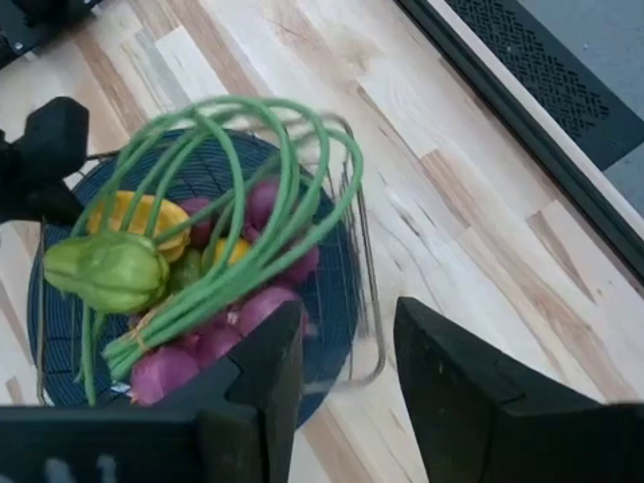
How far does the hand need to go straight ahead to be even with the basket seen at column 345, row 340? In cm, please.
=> about 27.1 centimetres
